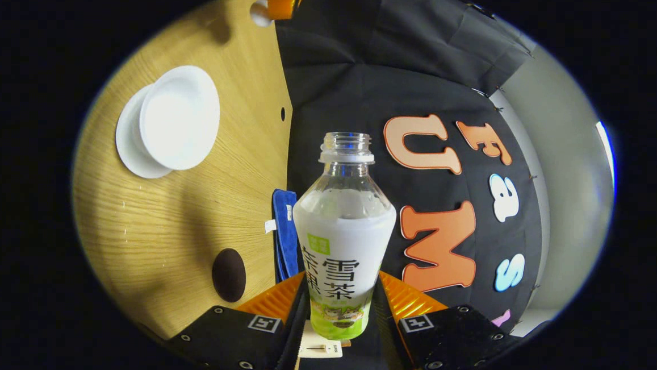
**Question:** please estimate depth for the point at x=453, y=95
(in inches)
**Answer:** about 26.5 inches

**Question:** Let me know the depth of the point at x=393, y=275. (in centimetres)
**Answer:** about 41.9 centimetres

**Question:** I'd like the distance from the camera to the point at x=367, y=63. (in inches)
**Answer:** about 26.3 inches

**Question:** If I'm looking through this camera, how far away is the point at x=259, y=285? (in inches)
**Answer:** about 10.9 inches

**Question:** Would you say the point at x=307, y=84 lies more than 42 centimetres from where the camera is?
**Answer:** yes

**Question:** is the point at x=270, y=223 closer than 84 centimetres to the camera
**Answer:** yes

